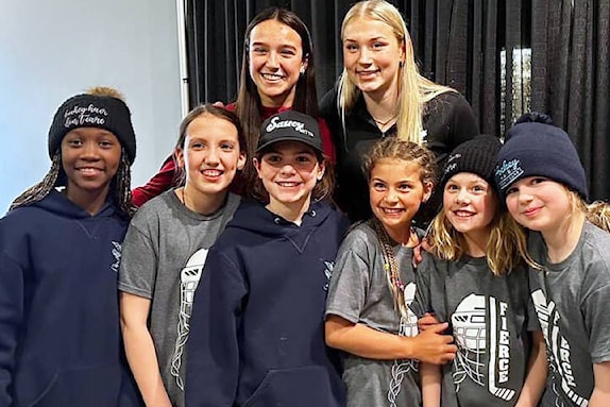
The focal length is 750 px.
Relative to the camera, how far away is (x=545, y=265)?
4.62 feet

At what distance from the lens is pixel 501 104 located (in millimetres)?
2307

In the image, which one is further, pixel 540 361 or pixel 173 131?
pixel 173 131

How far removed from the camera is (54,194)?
1.62 metres

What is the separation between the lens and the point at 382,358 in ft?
4.95

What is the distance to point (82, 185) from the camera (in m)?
1.60

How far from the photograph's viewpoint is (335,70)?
2.75 m

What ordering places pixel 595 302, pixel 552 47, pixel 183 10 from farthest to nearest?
pixel 183 10 → pixel 552 47 → pixel 595 302

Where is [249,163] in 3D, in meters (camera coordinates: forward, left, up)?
(1.66, 0.12, 0.09)

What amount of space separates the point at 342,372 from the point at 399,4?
56.2 inches

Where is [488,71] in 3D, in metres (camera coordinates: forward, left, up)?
(2.29, -0.57, 0.41)

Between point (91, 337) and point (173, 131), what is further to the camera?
point (173, 131)

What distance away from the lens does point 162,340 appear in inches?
63.0

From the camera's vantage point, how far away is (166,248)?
5.21ft

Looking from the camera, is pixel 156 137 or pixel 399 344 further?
pixel 156 137

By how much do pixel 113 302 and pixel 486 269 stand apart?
78 cm

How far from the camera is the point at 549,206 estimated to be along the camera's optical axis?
1.33 meters

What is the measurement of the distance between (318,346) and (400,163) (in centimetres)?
41

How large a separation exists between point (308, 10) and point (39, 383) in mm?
1715

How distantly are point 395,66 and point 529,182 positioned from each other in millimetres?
513

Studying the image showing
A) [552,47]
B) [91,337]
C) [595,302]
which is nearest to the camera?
[595,302]

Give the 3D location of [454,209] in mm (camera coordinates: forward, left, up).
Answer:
(1460, -294, -12)

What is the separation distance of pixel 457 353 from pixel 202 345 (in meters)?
0.51
